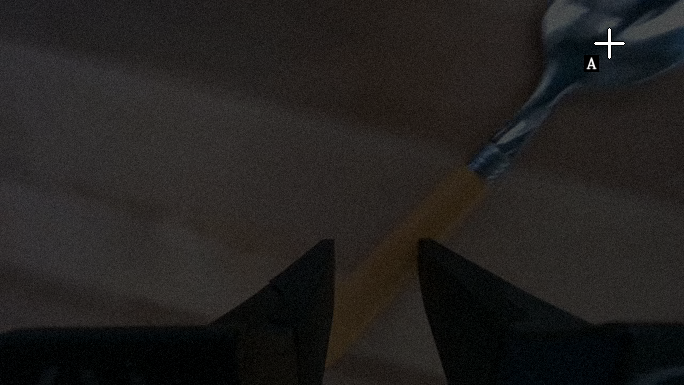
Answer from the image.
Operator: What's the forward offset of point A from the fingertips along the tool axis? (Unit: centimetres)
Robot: around 0.9 centimeters
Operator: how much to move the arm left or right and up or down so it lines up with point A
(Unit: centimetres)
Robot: 6.2 centimeters right, 6.1 centimeters up
